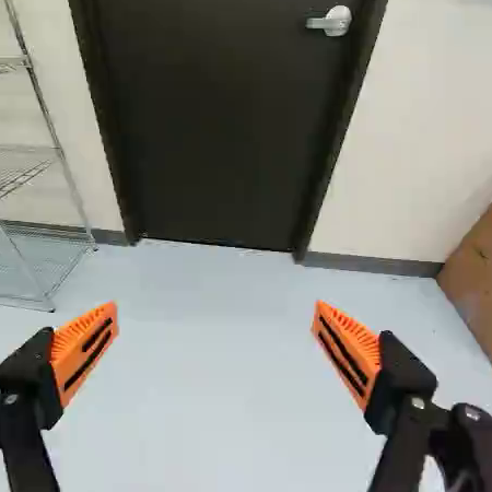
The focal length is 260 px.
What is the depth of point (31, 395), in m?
0.108
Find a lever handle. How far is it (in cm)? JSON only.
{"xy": [330, 21], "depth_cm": 77.3}
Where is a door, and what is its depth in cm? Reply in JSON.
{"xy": [223, 117], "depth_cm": 103.5}
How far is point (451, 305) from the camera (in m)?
1.189
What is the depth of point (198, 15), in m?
0.849
